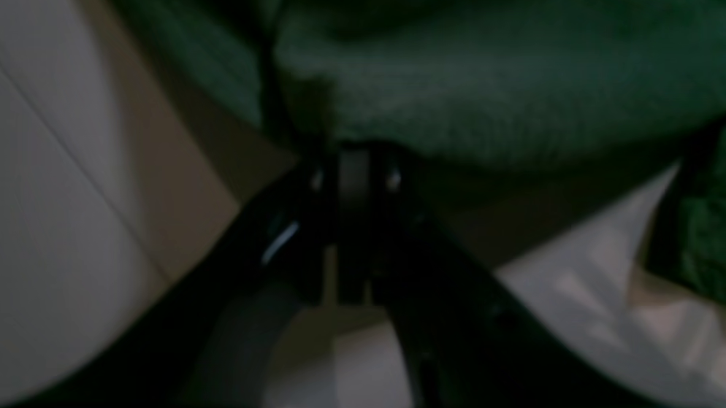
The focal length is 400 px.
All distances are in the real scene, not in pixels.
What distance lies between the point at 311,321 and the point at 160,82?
126 mm

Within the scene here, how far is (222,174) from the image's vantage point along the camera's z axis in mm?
174

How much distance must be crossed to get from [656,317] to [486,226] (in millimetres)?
121

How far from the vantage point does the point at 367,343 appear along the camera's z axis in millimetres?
192

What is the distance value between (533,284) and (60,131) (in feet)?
0.763

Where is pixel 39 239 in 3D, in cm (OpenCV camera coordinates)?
(-13.4, 1.5, 15.7)

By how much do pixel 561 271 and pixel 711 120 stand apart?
4.33 inches

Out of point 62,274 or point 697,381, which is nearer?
point 62,274

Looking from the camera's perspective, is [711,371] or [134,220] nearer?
[134,220]

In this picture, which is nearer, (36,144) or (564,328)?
(36,144)

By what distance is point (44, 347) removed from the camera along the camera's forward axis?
15.9cm

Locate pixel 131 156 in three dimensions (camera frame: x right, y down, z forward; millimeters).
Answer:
(-99, -20, 165)

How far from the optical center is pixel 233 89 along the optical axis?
0.153 metres

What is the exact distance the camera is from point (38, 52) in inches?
6.10

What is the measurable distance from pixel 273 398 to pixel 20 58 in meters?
0.182

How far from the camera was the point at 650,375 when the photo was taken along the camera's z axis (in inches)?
9.22

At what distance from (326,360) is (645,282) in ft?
0.601

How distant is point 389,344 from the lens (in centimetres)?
19.5

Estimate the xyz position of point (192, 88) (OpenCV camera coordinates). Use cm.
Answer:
(-7.5, -5.0, 16.9)

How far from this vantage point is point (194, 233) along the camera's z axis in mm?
172

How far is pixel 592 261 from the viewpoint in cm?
22.1
